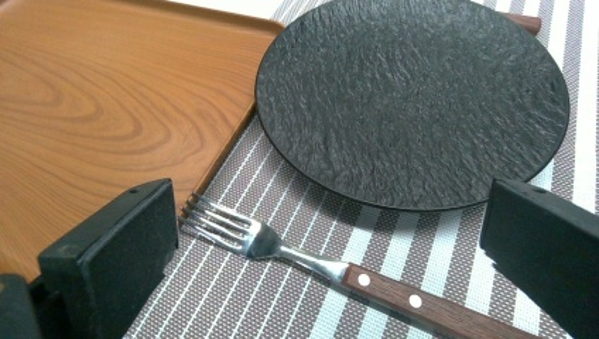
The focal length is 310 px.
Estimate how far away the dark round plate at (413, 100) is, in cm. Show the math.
True span ≈ 20.0 cm
Edges: (257, 105), (568, 105)
Span in pixels = 568 - 257 = 311 px
Distance = focal length × true span / span in pixels = 310 × 20.0 / 311 = 19.9 cm
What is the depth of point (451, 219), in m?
0.185
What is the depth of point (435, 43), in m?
0.242
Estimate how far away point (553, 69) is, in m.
0.207
